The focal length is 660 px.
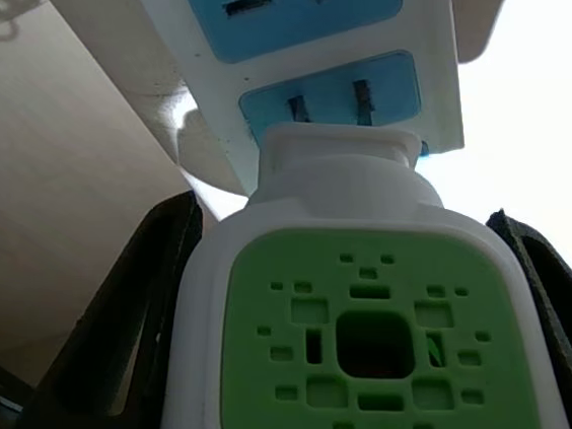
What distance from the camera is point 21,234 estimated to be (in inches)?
53.82

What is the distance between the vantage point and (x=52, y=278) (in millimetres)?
1490

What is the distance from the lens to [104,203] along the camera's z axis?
1.301 meters

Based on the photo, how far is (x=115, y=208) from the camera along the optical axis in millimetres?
1312

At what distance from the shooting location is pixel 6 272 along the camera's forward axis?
1.471m

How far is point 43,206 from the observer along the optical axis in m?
1.303

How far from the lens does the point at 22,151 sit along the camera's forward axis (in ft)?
3.889
